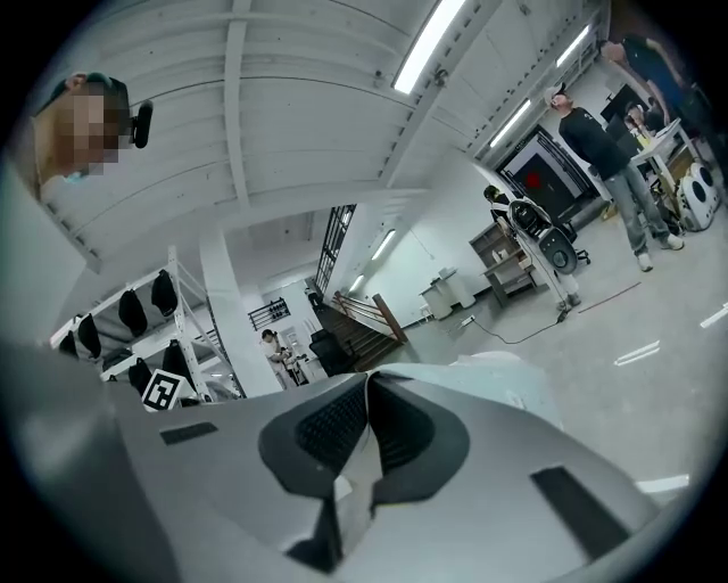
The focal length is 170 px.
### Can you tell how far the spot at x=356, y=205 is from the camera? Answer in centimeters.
roughly 327 cm

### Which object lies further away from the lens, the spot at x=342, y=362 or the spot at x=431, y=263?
the spot at x=431, y=263

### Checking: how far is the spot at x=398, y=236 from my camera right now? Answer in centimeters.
roughly 433 cm

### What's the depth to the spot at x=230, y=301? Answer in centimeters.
roughly 114 cm

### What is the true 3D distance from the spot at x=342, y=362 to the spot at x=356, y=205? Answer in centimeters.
roughly 296 cm

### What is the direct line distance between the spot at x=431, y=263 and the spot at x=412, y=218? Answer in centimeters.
roughly 116 cm

